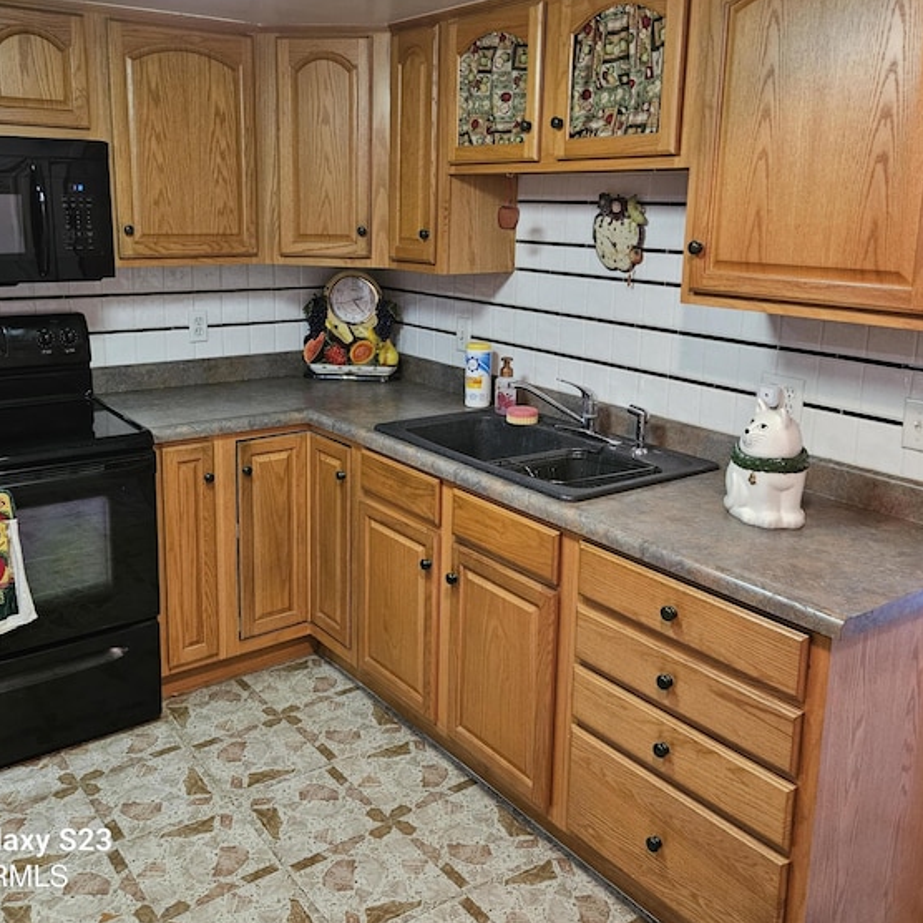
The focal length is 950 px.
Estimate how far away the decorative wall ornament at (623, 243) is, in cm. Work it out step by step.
Edges: (624, 195), (614, 273)
Actual size: about 21.8 cm
Apparent size = sqrt((624 - 614)^2 + (273 - 195)^2) = 79 px
Depth = focal length * actual size / apparent size = 950 * 21.8 / 79 = 262.2 cm
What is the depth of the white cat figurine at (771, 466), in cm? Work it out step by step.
Edges: (773, 386), (764, 529)
Actual size: about 29.4 cm
Apparent size = sqrt((773 - 764)^2 + (529 - 386)^2) = 143 px
Depth = focal length * actual size / apparent size = 950 * 29.4 / 143 = 195.3 cm
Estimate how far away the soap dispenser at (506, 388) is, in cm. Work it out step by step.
Edges: (505, 355), (505, 414)
Actual size: about 18.4 cm
Apparent size = 414 - 355 = 59 px
Depth = focal length * actual size / apparent size = 950 * 18.4 / 59 = 296.3 cm
